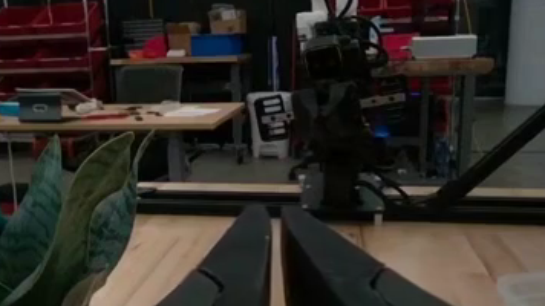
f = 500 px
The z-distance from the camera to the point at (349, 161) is 76 cm.
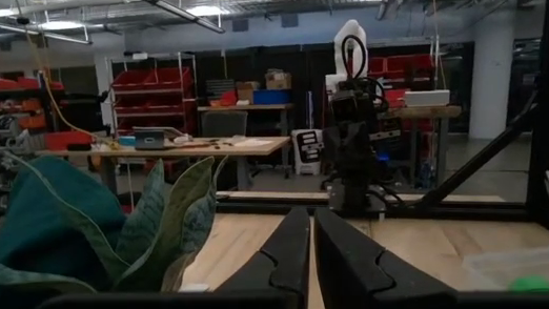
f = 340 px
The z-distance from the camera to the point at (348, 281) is 7 cm.
